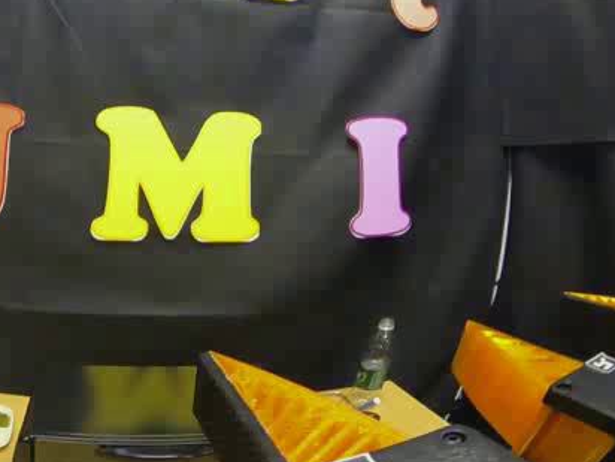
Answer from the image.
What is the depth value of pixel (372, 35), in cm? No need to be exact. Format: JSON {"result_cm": 100}
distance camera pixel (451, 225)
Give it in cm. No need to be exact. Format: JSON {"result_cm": 110}
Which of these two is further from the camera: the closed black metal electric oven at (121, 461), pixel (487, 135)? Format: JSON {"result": "pixel (487, 135)"}
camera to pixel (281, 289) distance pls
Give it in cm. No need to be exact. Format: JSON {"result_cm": 97}
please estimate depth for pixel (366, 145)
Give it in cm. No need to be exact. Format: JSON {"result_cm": 101}
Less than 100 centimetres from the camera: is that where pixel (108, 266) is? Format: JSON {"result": true}
